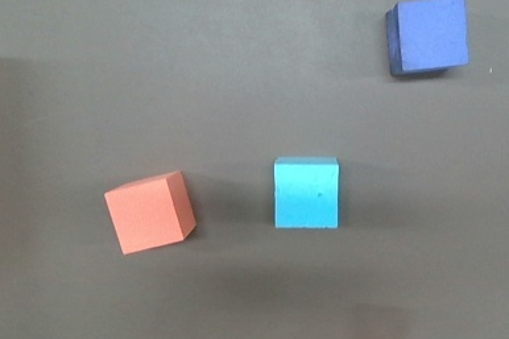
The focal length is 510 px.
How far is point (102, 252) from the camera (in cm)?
53.9
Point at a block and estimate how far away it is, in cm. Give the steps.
Pixel: (152, 214)
Edges: (142, 179), (160, 245)
Apparent size = sqrt((160 - 142)^2 + (245 - 179)^2) = 68 px
Real size ≈ 6.3 cm
Distance from the camera = focal length * real size / apparent size = 510 * 6.3 / 68 = 47.2 cm
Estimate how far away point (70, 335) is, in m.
0.56
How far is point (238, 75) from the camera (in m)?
0.51
